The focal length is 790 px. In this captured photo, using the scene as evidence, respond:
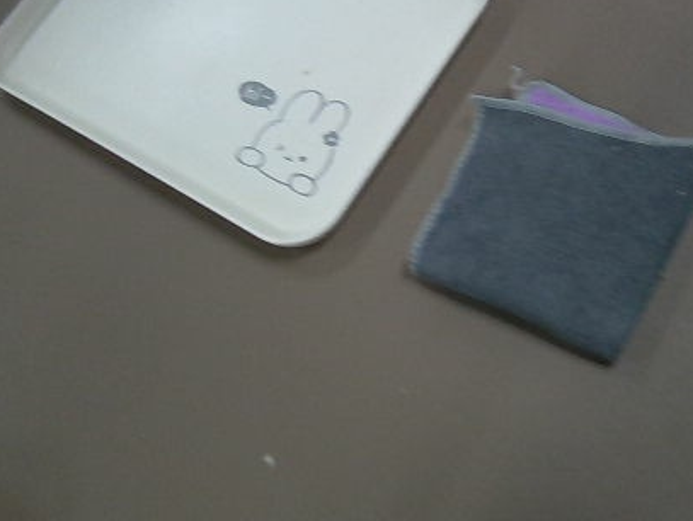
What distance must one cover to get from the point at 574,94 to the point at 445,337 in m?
0.16

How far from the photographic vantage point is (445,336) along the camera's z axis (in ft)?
1.35

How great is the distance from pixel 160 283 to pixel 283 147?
10.9 centimetres

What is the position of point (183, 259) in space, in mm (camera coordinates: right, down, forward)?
(-97, -1, 476)

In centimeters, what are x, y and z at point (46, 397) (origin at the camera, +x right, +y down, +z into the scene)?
(-17.2, 7.9, 46.9)

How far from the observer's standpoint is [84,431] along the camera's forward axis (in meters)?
0.45

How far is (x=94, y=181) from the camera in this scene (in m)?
0.52

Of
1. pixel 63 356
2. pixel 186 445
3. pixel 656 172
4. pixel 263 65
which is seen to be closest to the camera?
pixel 656 172

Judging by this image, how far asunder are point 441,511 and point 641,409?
10.9 centimetres

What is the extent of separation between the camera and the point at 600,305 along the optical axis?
38.3 cm

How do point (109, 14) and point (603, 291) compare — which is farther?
point (109, 14)

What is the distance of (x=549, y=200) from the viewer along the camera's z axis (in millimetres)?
413

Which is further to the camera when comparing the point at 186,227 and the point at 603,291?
the point at 186,227

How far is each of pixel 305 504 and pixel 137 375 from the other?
127 millimetres

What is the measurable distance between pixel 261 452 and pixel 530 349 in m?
0.15

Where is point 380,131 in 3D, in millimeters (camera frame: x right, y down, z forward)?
(20, -76, 465)

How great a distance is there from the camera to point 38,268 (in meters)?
0.50

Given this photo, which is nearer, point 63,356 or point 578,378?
point 578,378

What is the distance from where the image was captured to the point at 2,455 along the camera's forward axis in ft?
1.52

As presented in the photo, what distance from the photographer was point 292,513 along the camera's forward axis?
1.322ft

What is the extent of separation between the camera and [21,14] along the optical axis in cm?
57.8

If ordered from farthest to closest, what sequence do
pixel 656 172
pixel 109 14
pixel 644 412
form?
pixel 109 14
pixel 656 172
pixel 644 412

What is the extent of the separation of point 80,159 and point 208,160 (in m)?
0.09
